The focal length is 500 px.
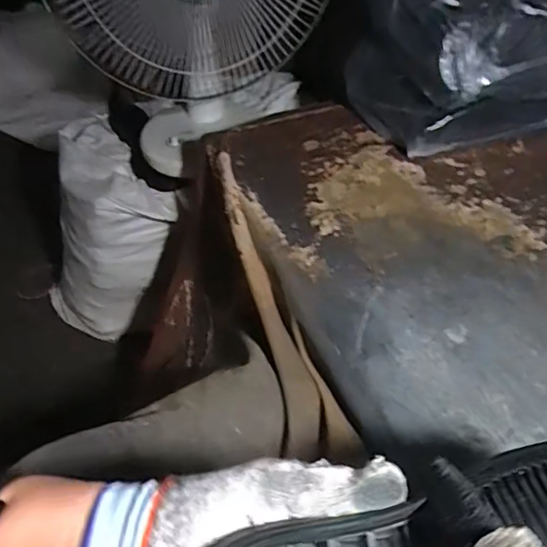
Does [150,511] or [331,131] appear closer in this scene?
[150,511]

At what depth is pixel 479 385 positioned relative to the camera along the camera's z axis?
1.599 ft

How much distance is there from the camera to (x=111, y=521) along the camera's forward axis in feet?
0.860

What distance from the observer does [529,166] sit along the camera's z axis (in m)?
0.731

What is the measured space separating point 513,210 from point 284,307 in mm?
330

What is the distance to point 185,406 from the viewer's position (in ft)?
1.551

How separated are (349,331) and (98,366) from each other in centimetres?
74.5

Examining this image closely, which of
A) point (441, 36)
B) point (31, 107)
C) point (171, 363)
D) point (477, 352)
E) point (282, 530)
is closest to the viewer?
point (282, 530)

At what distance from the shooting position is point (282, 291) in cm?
55.6

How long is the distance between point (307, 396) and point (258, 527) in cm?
26.5

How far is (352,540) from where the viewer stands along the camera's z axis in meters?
0.248

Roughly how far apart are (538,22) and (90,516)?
676 millimetres

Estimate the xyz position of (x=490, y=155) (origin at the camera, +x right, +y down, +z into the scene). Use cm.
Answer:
(30.1, -16.4, 72.7)

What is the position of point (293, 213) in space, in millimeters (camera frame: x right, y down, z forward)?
(24, -77, 645)

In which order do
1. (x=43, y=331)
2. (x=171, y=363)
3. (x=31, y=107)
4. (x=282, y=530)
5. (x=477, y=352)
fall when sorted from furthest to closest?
(x=31, y=107)
(x=43, y=331)
(x=171, y=363)
(x=477, y=352)
(x=282, y=530)

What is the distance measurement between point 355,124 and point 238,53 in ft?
0.663

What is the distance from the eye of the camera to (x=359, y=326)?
0.518 m

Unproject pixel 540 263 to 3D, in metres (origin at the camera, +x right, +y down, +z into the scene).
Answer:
(0.305, -0.010, 0.599)

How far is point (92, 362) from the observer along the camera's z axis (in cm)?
108.4

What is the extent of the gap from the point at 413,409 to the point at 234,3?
564mm

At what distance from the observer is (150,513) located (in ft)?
0.849

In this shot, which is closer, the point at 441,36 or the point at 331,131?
the point at 441,36

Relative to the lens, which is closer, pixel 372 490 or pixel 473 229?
pixel 372 490
